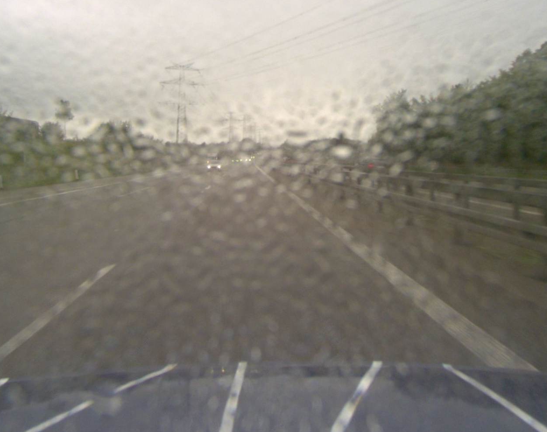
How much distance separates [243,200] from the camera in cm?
1588

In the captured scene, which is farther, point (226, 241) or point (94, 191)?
point (94, 191)

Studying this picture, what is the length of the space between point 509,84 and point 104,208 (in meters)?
52.1

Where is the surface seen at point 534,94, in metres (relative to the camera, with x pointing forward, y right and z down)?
(43.36, 27.52, -13.09)

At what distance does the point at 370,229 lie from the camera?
927cm

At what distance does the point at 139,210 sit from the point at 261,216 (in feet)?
15.0

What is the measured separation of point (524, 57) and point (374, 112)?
25978 mm

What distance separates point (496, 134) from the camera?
49180 mm

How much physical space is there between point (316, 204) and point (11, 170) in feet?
99.2

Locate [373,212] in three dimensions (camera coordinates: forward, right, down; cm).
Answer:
(1185, 281, -14)

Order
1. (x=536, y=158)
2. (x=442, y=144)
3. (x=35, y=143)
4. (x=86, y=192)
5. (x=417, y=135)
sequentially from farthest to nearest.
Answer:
1. (x=417, y=135)
2. (x=442, y=144)
3. (x=536, y=158)
4. (x=35, y=143)
5. (x=86, y=192)

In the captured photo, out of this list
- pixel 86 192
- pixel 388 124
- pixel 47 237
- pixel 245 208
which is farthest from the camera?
pixel 388 124

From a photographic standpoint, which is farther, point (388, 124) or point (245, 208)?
point (388, 124)

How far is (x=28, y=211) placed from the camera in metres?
13.7

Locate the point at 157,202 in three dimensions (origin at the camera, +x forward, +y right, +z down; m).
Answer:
(15.61, -4.71, -0.56)

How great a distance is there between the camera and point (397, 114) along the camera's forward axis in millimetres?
75138

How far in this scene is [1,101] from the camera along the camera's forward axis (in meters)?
28.7

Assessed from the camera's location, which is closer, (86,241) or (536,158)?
(86,241)

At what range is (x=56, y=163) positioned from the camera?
39356 millimetres

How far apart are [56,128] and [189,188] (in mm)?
43656

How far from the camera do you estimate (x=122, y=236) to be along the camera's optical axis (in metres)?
8.76

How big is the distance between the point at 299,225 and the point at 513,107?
172 feet

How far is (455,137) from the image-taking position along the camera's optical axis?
186ft
